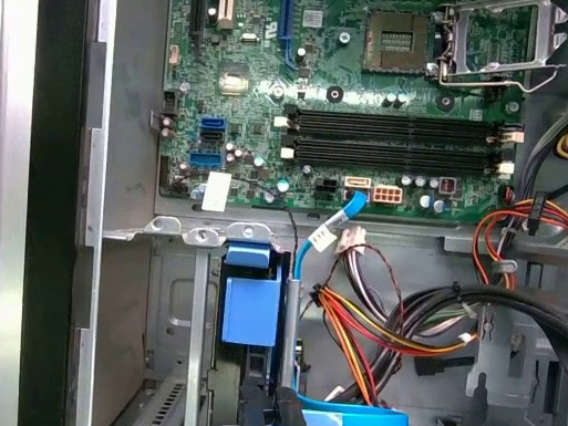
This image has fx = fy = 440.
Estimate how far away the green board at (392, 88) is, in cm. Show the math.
Physical size ≈ 24.6 cm
Endpoints: (166, 73), (521, 98)
Size in the image = √((521 - 166)² + (98 - 73)²) = 356 px
Depth = focal length × physical size / size in the image = 440 × 24.6 / 356 = 30.4 cm
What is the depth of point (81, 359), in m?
0.171
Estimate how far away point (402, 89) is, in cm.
30.3
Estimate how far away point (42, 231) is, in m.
0.163
